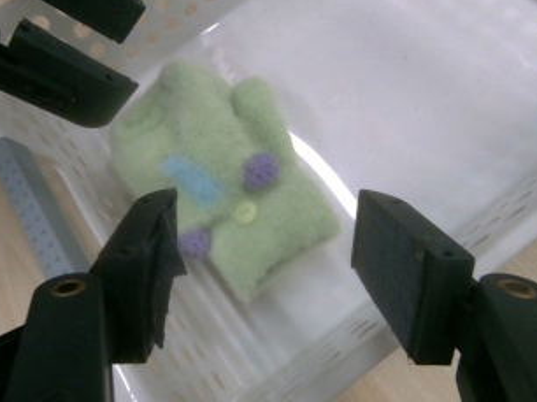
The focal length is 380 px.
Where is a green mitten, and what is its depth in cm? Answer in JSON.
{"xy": [199, 139], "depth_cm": 16.1}
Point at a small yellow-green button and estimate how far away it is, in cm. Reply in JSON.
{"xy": [246, 211], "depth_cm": 17.0}
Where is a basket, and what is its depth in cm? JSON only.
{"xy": [434, 78], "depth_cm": 21.1}
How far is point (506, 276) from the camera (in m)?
0.068
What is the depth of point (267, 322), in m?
0.189
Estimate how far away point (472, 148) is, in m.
0.195
